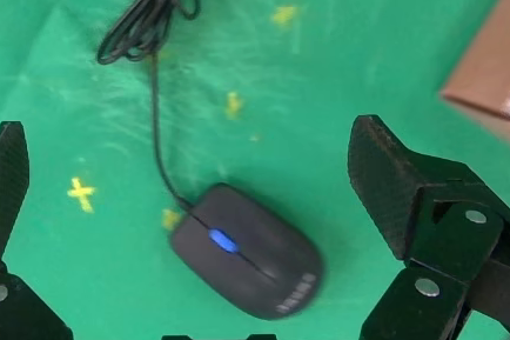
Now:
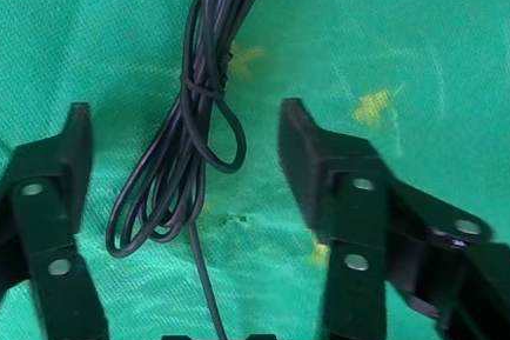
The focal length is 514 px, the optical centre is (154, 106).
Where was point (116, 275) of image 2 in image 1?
[96, 86]
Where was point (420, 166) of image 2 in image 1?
[307, 64]
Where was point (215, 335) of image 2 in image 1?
[151, 149]
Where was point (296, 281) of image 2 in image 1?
[211, 123]
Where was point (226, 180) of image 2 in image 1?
[181, 38]
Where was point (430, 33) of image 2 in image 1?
out of view
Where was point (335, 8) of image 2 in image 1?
out of view
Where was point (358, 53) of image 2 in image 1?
out of view
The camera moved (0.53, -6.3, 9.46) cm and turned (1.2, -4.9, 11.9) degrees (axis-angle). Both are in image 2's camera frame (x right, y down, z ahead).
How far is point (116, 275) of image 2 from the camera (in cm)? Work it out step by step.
Same point in image 1: (96, 86)
Lens distortion: small
With the camera's turn undone = (96, 86) rotated by (-1.2, 4.9, -11.9) degrees = (138, 105)
Parallax in y = 105 - 275 = -170 px
Pixels from centre = 105 - 106 = -1 px
Depth = (focal length * move down - pixels from centre * move ahead) / parallax = (514 * (-6.3) - (-1) * 9.46) / (-170) = (-3238.2 - (-9.46)) / (-170) = -3228.74 / (-170) = 19.0 cm
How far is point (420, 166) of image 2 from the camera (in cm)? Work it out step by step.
Same point in image 1: (307, 64)
Lens distortion: small
With the camera's turn undone = (307, 64) rotated by (-1.2, 4.9, -11.9) degrees = (344, 38)
Parallax in y = 38 - 166 = -128 px
Pixels from centre = 38 - 106 = -68 px
Depth = (focal length * move down - pixels from centre * move ahead) / parallax = (514 * (-6.3) - (-68) * 9.46) / (-128) = (-3238.2 - (-643.28)) / (-128) = -2594.92 / (-128) = 20.3 cm
